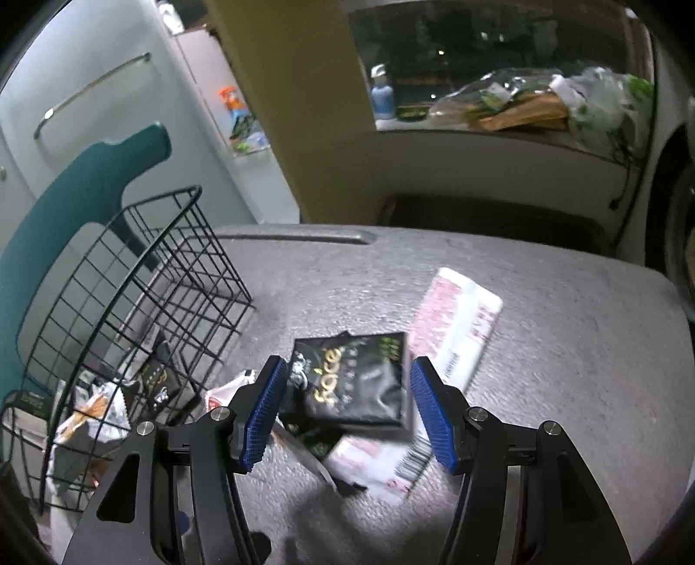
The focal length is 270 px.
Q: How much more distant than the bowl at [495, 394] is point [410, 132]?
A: This photo doesn't show any bowl.
Q: Along the viewing direction, how far away is the barcode?
A: ~11.5 cm
Q: Camera distance of the long white-and-pink printed pack?
A: ~15.3 cm
